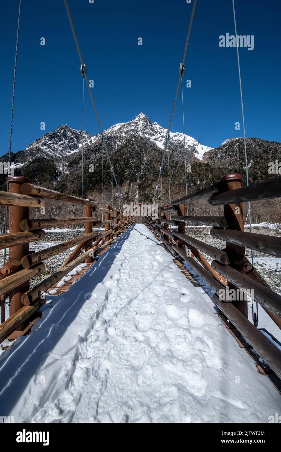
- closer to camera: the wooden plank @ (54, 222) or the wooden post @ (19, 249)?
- It looks like the wooden post is nearer.
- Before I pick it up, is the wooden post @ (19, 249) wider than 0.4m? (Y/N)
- N
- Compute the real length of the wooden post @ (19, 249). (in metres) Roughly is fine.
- 1.4m, roughly.
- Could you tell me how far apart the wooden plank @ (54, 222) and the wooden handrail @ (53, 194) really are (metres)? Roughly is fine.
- Looks like 0.3m.
